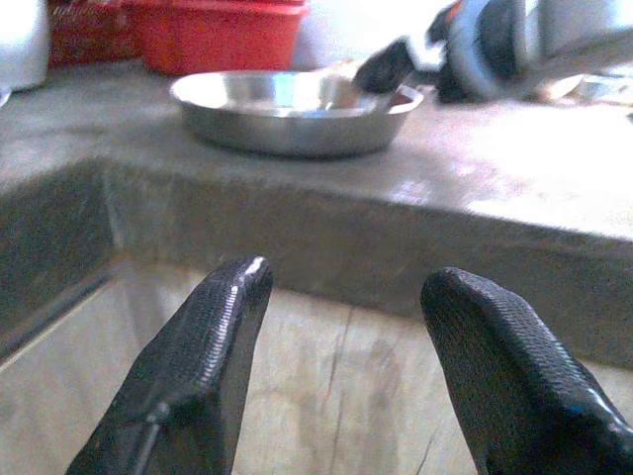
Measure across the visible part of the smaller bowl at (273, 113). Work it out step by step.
True size ≈ 15.4 cm
Opposite edges: (183, 113), (407, 113)
Apparent size = 407 − 183 = 224 px
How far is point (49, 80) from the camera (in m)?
0.436
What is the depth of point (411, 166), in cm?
26.6
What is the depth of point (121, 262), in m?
0.292
